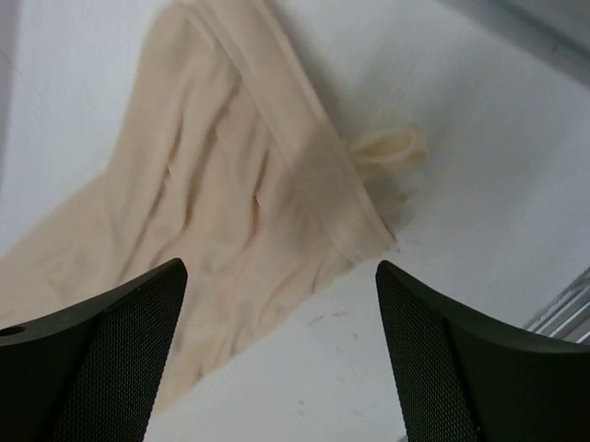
I want to know how far the spot at pixel x=138, y=387 is from the camera. I need it in cm.
=> 10.5 cm.
Not the pixel distance, the real one: how far is the spot at pixel x=358, y=295 from the spot at pixel x=382, y=329 in cm?
=> 3.9 cm.
Could you estimate how far the spot at pixel x=358, y=295 is from the camera in cm?
=> 28.2 cm.
What's the camera's distance to the spot at pixel x=382, y=329 in cm?
=> 29.4 cm.
How far into the scene is the spot at pixel x=106, y=378, counting from the camera in cm?
=> 8.7 cm.
At what distance from the camera does the spot at pixel x=347, y=33 appear in cm?
=> 20.4 cm.
Measure how far the spot at pixel x=347, y=33 and the spot at pixel x=320, y=335 are from each other. I need it in cm.
=> 22.5 cm.
